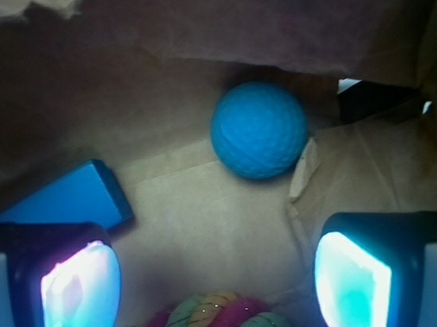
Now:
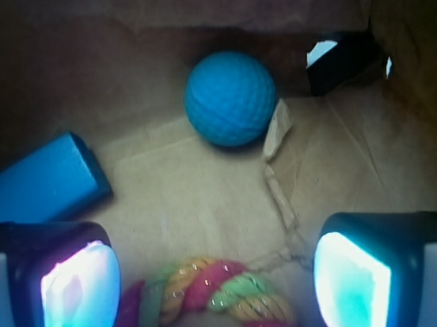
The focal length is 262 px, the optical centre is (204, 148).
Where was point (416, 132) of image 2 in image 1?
out of view
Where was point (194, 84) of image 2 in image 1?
[222, 119]
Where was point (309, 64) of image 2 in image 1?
[340, 90]
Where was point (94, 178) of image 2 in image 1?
[116, 205]
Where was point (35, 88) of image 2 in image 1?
[55, 112]
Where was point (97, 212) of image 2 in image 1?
[119, 236]
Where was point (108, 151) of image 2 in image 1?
[129, 171]
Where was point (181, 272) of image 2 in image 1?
[203, 308]
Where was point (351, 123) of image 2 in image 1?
[378, 157]
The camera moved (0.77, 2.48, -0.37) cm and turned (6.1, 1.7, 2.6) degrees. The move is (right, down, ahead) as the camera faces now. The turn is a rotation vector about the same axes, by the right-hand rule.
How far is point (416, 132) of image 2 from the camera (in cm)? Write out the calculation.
In image 1: out of view, so can't triangulate
Estimated depth ~ 10.5 cm
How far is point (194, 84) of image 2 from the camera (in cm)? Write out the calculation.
In image 1: (222, 119)
Lens distortion: small
With the camera's turn undone = (222, 119) rotated by (-6.1, -1.7, -2.6) degrees = (213, 146)
Disparity in y = 146 - 84 = 62 px
Pixels from centre = 146 - 148 = -2 px
Depth = (focal length * move down - pixels from centre * move ahead) / disparity = (262 * 2.48 - (-2) * (-0.37)) / 62 = (649.76 - 0.74) / 62 = 649.02 / 62 = 10.5 cm
